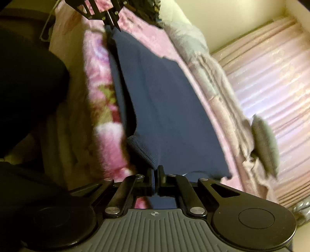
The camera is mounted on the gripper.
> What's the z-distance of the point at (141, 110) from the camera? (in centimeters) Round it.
19 cm
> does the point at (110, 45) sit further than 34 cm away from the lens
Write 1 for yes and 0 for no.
0
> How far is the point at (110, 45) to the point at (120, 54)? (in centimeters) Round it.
4 cm
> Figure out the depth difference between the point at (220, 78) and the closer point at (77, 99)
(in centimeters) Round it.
61 cm
